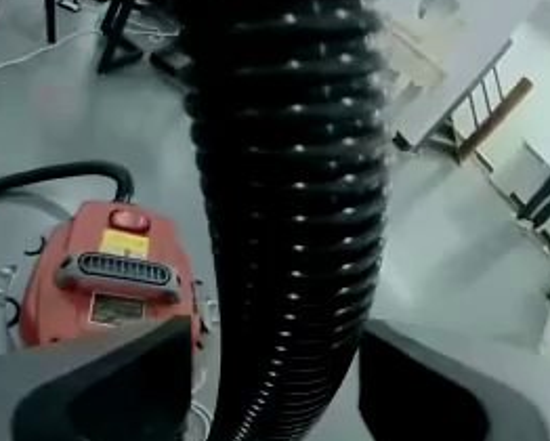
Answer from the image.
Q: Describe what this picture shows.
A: A ribbed black hose runs between two dark gripper jaws, with a red vacuum cleaner standing on a shiny grey floor to the left.
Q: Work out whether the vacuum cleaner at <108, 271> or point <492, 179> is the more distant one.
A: point <492, 179>
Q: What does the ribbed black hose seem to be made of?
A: Flexible plastic
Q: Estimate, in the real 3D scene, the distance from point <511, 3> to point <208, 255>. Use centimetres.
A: 284cm
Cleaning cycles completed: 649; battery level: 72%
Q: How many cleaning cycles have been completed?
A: 649 cycles
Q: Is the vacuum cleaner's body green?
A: No, it's red.
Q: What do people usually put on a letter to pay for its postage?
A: A stamp
